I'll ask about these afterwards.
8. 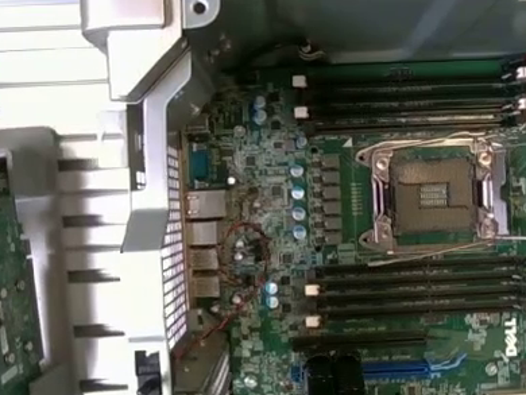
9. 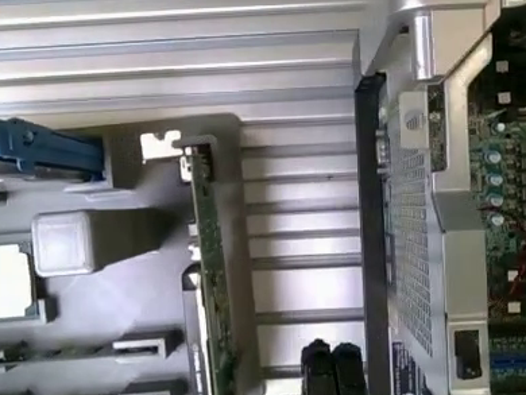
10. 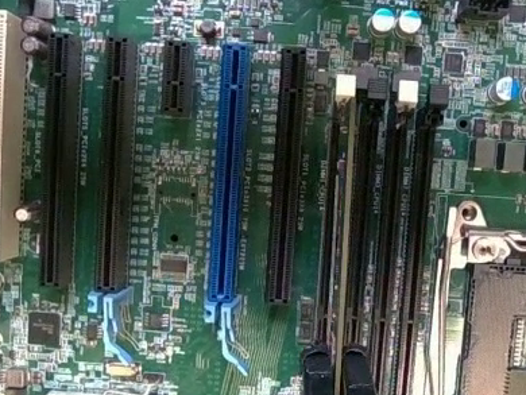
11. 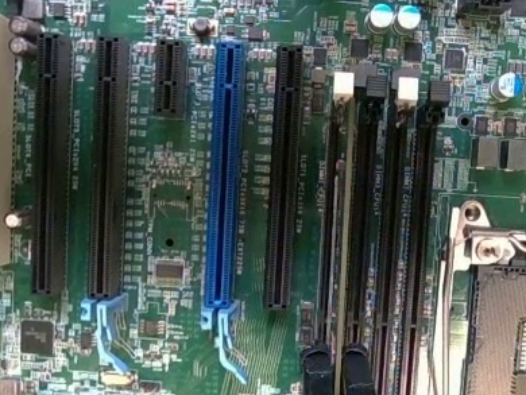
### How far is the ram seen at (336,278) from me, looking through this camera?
0.187 metres

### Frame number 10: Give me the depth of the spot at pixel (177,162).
0.197 metres

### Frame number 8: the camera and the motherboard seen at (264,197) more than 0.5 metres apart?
Nope

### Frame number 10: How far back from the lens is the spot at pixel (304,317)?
0.195 metres

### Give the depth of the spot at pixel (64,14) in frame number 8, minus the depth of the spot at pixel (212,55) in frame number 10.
0.193 metres

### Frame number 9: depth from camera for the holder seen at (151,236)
0.357 metres

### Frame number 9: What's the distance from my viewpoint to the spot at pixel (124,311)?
0.376 metres

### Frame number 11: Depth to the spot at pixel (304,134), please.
0.188 metres

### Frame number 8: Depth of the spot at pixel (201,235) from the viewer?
0.333 metres

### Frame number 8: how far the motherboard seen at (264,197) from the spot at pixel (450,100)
0.142 metres

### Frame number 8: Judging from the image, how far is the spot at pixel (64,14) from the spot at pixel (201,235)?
0.193 metres

